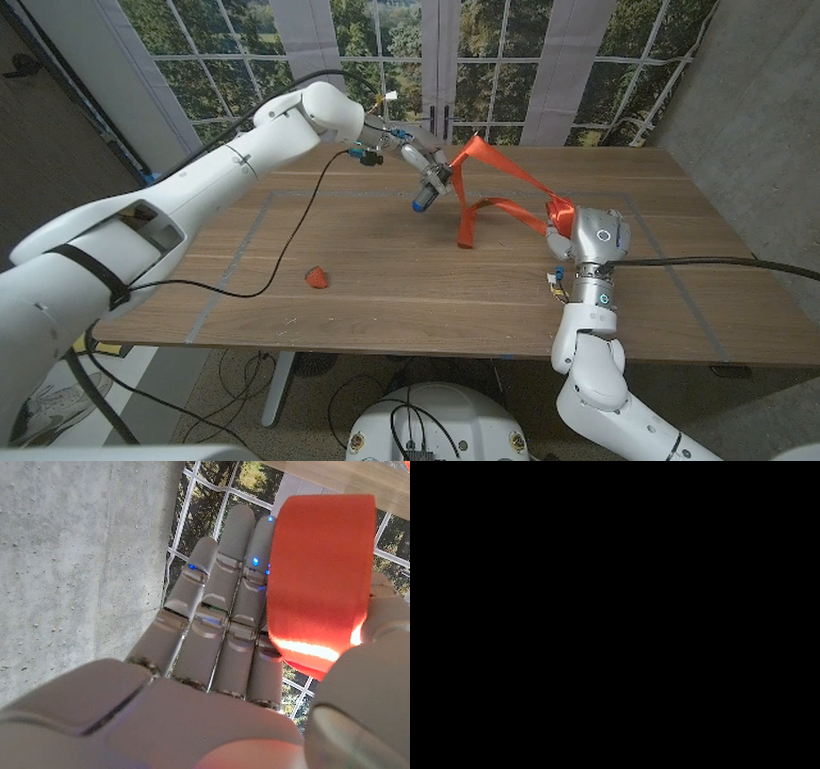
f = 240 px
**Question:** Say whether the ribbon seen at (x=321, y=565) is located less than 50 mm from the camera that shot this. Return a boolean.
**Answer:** false

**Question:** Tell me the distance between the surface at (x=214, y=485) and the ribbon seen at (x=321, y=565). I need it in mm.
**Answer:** 664

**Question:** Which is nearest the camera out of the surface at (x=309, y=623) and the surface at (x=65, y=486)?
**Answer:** surface at (x=309, y=623)

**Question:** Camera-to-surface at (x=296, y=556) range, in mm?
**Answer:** 93

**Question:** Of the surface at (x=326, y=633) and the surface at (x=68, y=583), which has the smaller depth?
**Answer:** surface at (x=326, y=633)

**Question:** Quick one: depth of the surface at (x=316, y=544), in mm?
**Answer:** 89

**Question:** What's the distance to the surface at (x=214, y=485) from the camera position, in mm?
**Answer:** 678

